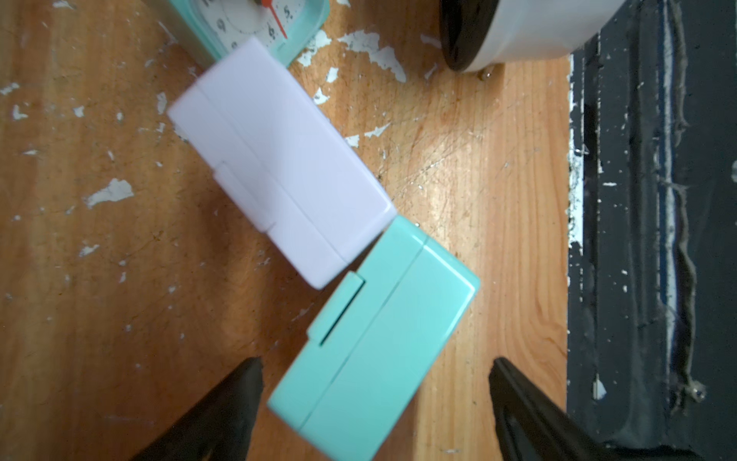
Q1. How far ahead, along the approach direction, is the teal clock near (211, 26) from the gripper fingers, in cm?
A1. 4.0 cm

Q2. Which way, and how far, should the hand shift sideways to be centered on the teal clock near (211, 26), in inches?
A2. 2.1 in left

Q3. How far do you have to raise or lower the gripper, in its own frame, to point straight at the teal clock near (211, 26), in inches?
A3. 4.1 in up

